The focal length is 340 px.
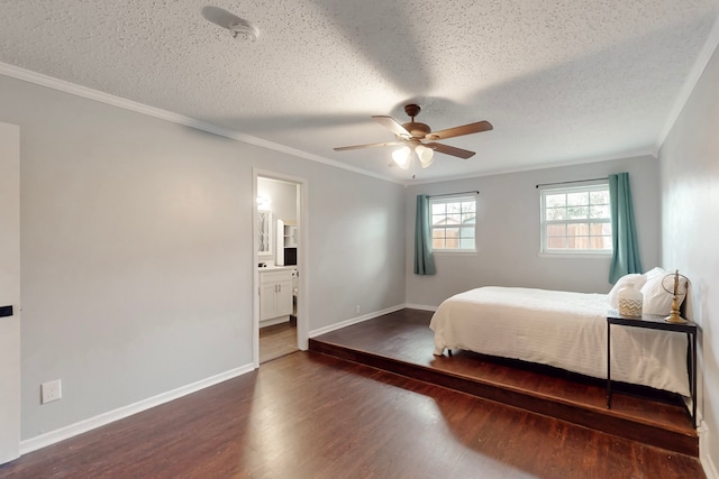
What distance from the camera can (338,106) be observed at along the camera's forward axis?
272cm

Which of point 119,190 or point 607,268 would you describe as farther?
point 607,268

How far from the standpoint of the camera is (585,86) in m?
2.39

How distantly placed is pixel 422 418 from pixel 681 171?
9.23 ft

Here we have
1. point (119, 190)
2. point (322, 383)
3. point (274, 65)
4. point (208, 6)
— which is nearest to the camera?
point (208, 6)

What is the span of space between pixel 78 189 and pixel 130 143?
52 cm

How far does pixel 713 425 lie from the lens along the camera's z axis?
1.86 metres

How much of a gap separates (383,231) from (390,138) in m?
2.21

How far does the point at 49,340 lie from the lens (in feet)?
7.43

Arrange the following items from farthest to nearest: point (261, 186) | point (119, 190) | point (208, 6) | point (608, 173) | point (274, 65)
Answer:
point (261, 186) > point (608, 173) > point (119, 190) > point (274, 65) > point (208, 6)

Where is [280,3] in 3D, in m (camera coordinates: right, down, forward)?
(-0.37, -1.09, 1.56)

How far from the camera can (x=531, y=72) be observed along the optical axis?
219 cm

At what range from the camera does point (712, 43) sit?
181 centimetres

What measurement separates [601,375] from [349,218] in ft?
10.8

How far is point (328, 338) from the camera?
4180 mm

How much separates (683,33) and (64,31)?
3248mm

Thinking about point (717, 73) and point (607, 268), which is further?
point (607, 268)

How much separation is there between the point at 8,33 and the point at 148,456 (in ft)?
8.27

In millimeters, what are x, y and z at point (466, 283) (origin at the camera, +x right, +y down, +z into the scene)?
(1745, 713, 5488)

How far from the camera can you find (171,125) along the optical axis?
291cm

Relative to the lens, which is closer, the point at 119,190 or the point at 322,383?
the point at 119,190

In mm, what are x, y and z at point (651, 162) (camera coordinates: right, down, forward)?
(3520, -936, 4074)

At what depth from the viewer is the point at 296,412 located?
8.62 ft
